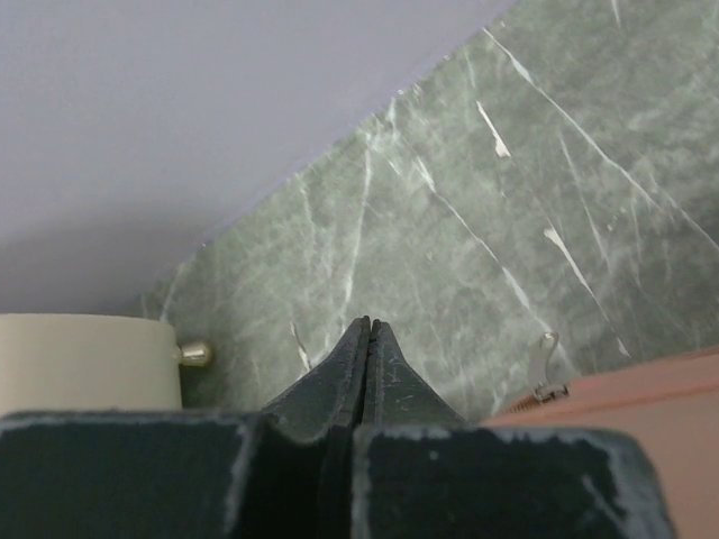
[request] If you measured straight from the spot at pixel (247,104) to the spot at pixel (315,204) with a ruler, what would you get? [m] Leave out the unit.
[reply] 0.101
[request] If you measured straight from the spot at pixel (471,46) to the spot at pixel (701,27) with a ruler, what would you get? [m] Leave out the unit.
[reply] 0.149
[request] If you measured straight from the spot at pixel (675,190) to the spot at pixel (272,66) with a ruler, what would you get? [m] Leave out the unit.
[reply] 0.269
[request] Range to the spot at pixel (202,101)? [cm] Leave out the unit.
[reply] 33.7
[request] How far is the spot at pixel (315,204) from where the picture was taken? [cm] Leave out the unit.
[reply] 42.0
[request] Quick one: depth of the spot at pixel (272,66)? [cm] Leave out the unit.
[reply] 32.9
